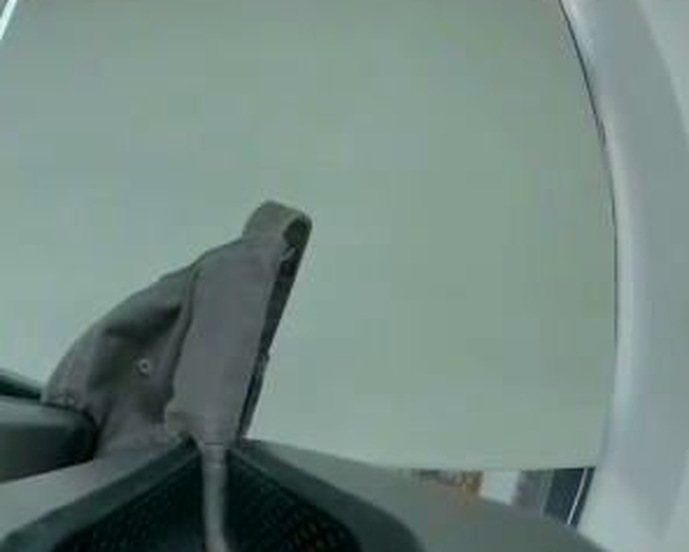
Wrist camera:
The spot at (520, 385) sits 0.734 meters from the camera.
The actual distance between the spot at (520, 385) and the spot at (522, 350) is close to 0.070 meters.
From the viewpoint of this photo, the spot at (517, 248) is 0.766 meters away.
